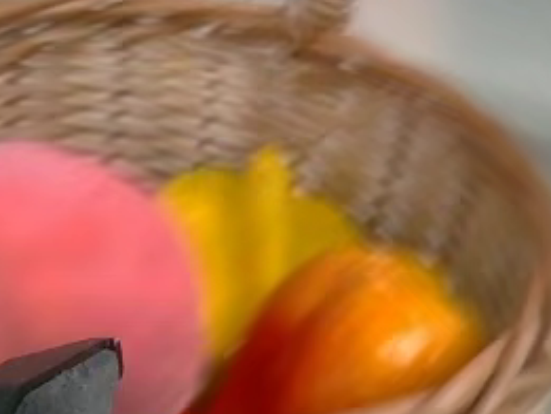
Prompt: Compute the depth of the spot at (174,157) in camera coordinates. I need it in m. A rough figure will do.
Response: 0.29 metres

Prompt: i need the depth for the spot at (5,262)
I need it in m. A rough figure will do.
Response: 0.15 metres

Prompt: Tell me how far into the scene the spot at (55,191) sits, measured from the camera. I need it in m. A rough figure will do.
Response: 0.17 metres

Prompt: Estimate the distance that separates the spot at (315,30) and the spot at (174,157). I need it in m. A rough figure will do.
Response: 0.07 metres

Prompt: Estimate the distance from the camera to the spot at (302,161). I need it in m. A rough figure will do.
Response: 0.29 metres

